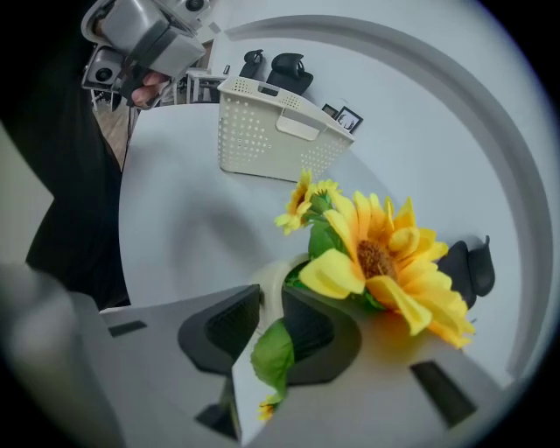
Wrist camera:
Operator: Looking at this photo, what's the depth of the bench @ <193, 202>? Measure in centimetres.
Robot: It's roughly 19.1 cm from the lens.
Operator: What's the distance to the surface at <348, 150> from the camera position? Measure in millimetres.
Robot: I'd estimate 661 mm.
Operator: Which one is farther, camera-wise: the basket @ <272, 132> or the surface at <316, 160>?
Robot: The surface at <316, 160> sits farther back.
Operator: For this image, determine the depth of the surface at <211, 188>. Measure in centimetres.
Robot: About 21.4 cm from the camera.
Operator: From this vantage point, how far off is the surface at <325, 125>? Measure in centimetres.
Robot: Maybe 16.2 cm.
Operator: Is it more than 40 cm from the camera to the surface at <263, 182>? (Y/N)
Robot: N.
